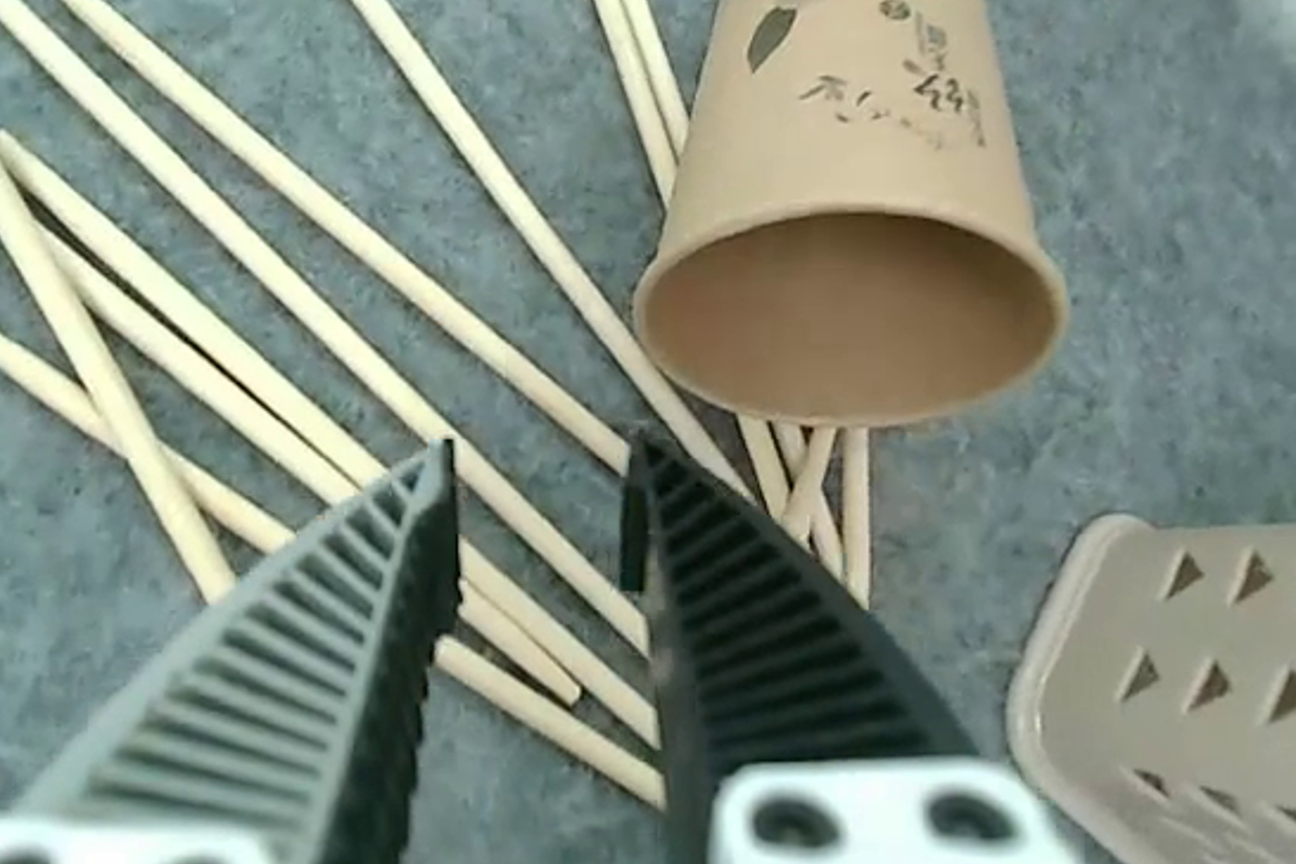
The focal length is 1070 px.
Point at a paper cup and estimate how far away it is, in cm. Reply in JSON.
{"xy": [843, 169], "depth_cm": 16.3}
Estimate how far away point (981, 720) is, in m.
0.244
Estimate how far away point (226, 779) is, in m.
0.082
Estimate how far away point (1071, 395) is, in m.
0.271
